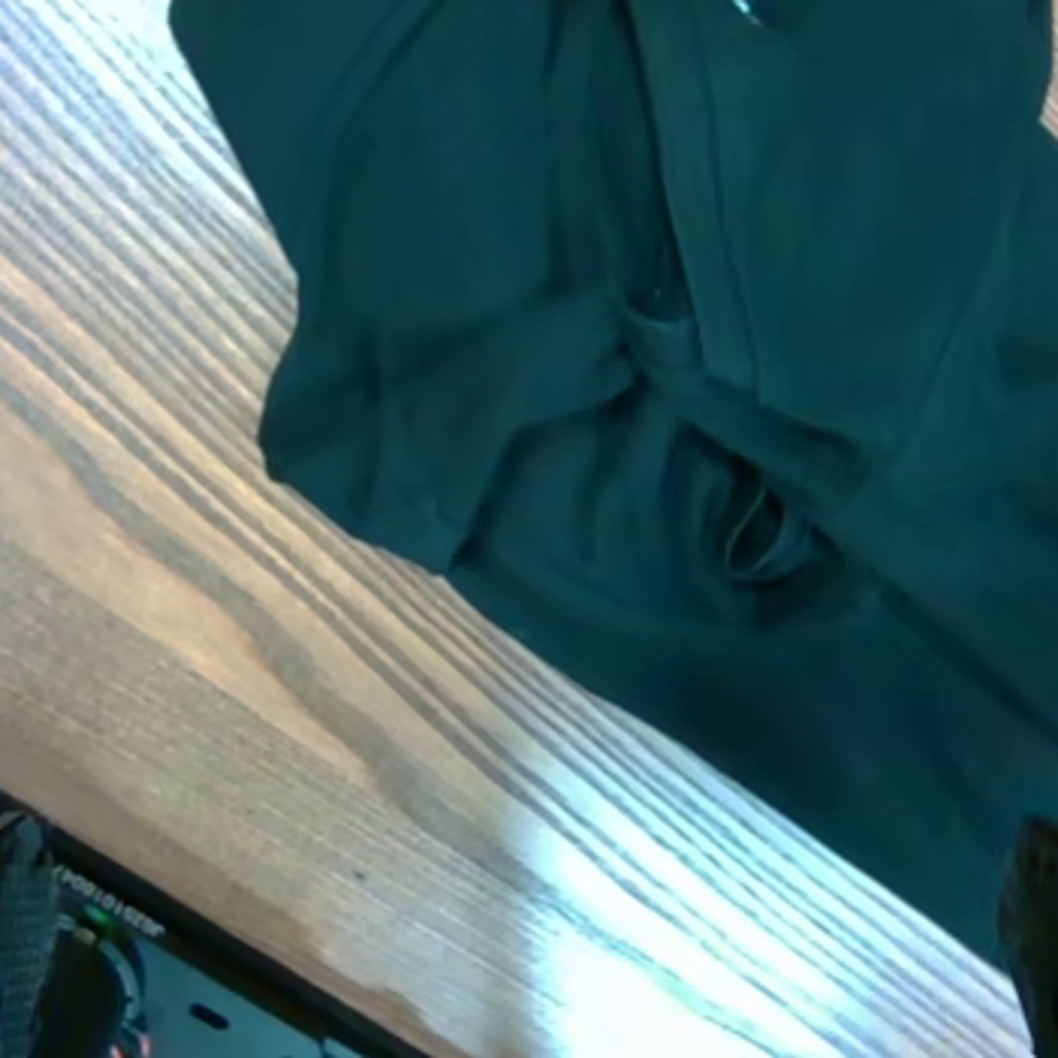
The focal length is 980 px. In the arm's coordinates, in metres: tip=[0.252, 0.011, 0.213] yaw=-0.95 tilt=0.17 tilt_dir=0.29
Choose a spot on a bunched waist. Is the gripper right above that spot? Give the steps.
Bunched waist: at (743, 366)
Spot straight below the gripper: (494, 435)
Offset right in the picture ~ 0.067 m
Offset up in the picture ~ 0.022 m
Picture right, in the arm's axes = (cos(yaw), sin(yaw)) = (cos(-0.95), sin(-0.95)) = (0.582, -0.813)
Picture up, in the arm's axes = (-sin(yaw), cos(yaw)) = (0.813, 0.582)
Move = offset right * picture right + offset up * picture up = 0.067 * (0.582, -0.813) + 0.022 * (0.813, 0.582) = (0.057, -0.042) m
New position = tip + move = (0.252, 0.011) + (0.057, -0.042) = (0.309, -0.031) m
Length of the move = sqrt(0.057**2 + (-0.042)**2) = 0.071 m
Lined up (within 0.02 m)? 0.071 >= 0.02, so no
